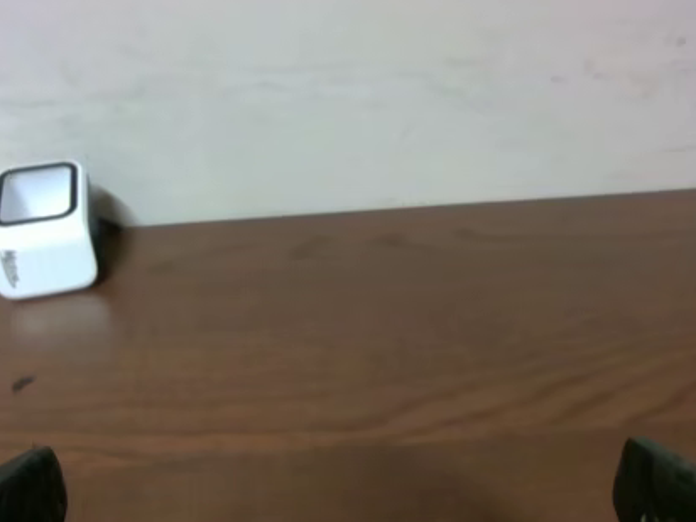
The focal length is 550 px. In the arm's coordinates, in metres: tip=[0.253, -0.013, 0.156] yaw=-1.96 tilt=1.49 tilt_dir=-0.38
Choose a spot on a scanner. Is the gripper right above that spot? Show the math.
Scanner: at (41, 230)
Spot straight below the gripper: below the picture
Gap right in the picture ≈ -0.253 m
Gap up in the picture ≈ 0.358 m
Picture right, in the arm's axes = (cos(yaw), sin(yaw)) = (cos(-1.96), sin(-1.96)) = (-0.379, -0.925)
Picture up, in the arm's axes = (-sin(yaw), cos(yaw)) = (0.925, -0.379)
Move = gap right × picture right + gap up × picture up = -0.253 × (-0.379, -0.925) + 0.358 × (0.925, -0.379) = (0.427, 0.098) m
Goal = tip + move = (0.253, -0.013) + (0.427, 0.098) = (0.680, 0.085) m
Distance to move = √(0.427² + 0.098²) = 0.438 m
Lined up (within 0.02 m)? 0.438 ≥ 0.02, so no
